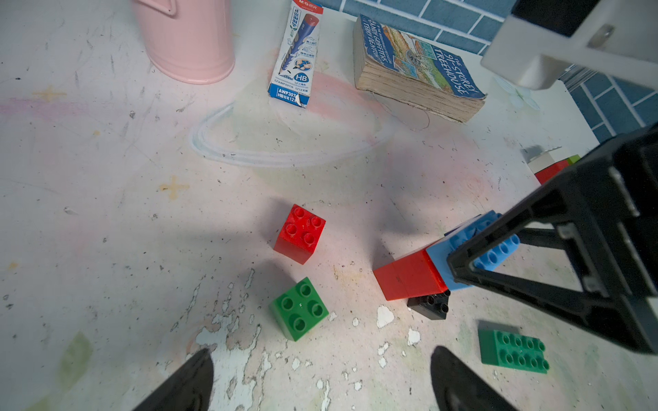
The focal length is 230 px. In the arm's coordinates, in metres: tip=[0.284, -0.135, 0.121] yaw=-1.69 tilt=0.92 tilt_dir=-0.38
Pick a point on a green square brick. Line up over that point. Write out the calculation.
Green square brick: pixel (298, 309)
Going straight down, the gripper lands at: (278, 339)
Offset right in the image ≈ 0.007 m
Offset up in the image ≈ 0.020 m
Image right, in the arm's axes = (cos(yaw), sin(yaw)) = (cos(-1.69), sin(-1.69)) = (-0.119, -0.993)
Image up, in the arm's axes = (-sin(yaw), cos(yaw)) = (0.993, -0.119)
Move = offset right × image right + offset up × image up = 0.007 × (-0.119, -0.993) + 0.020 × (0.993, -0.119) = (0.019, -0.009) m
Target = tip + move = (0.284, -0.135) + (0.019, -0.009) = (0.303, -0.144) m
Length of the move = √(0.019² + (-0.009)²) = 0.021 m
Already lined up (within 0.02 m)? 0.021 ≥ 0.02, so no
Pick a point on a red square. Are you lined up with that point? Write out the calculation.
Red square: pixel (300, 233)
Going straight down, the gripper lands at: (278, 339)
Offset right in the image ≈ 0.007 m
Offset up in the image ≈ 0.075 m
Image right, in the arm's axes = (cos(yaw), sin(yaw)) = (cos(-1.69), sin(-1.69)) = (-0.119, -0.993)
Image up, in the arm's axes = (-sin(yaw), cos(yaw)) = (0.993, -0.119)
Move = offset right × image right + offset up × image up = 0.007 × (-0.119, -0.993) + 0.075 × (0.993, -0.119) = (0.074, -0.016) m
Target = tip + move = (0.284, -0.135) + (0.074, -0.016) = (0.358, -0.151) m
Length of the move = √(0.074² + (-0.016)²) = 0.076 m
Lined up (within 0.02 m)? 0.076 ≥ 0.02, so no
